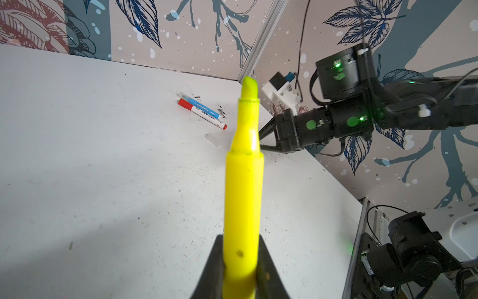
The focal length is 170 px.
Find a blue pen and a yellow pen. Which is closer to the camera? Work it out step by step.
Blue pen: pixel (211, 112), depth ≈ 49.3 cm
Yellow pen: pixel (244, 159), depth ≈ 6.4 cm
Depths: 6.4 < 49.3
Answer: yellow pen
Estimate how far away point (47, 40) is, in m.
0.387
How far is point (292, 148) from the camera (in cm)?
28.5
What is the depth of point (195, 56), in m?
0.653
